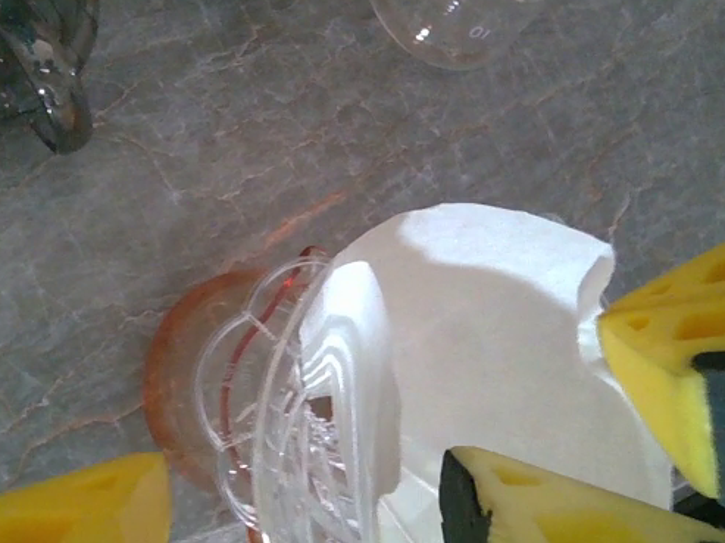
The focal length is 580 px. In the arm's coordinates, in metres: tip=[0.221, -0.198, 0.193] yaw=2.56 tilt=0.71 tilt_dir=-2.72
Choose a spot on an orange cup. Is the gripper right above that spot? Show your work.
Orange cup: at (181, 386)
Going straight down, the gripper lands at: (139, 391)
Offset right in the picture ≈ 0.019 m
Offset up in the picture ≈ 0.002 m
Picture right, in the arm's axes = (cos(yaw), sin(yaw)) = (cos(2.56), sin(2.56)) = (-0.836, 0.549)
Picture up, in the arm's axes = (-sin(yaw), cos(yaw)) = (-0.549, -0.836)
Move = offset right × picture right + offset up × picture up = 0.019 × (-0.836, 0.549) + 0.002 × (-0.549, -0.836) = (-0.017, 0.009) m
New position = tip + move = (0.221, -0.198) + (-0.017, 0.009) = (0.204, -0.189) m
Distance to move = √((-0.017)² + 0.009²) = 0.019 m
Lined up (within 0.02 m)? 0.019 < 0.02, so yes
